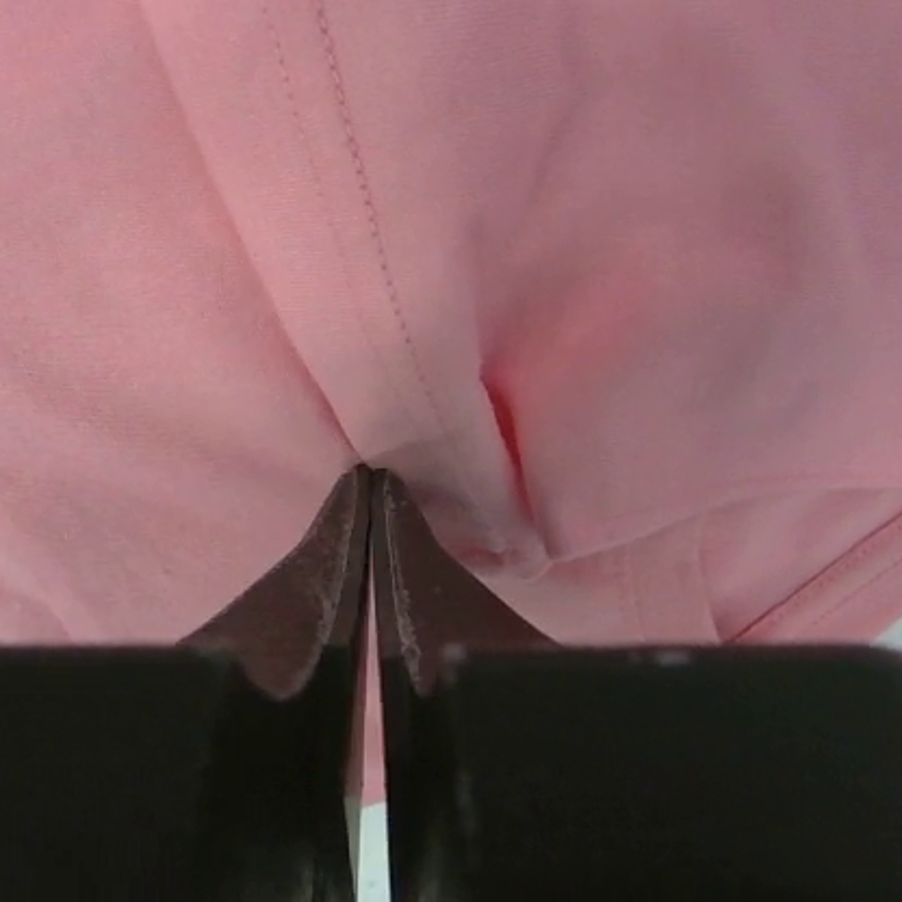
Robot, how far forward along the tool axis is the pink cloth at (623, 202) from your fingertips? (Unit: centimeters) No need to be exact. 3
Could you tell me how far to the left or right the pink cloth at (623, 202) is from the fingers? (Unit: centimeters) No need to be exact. right: 4
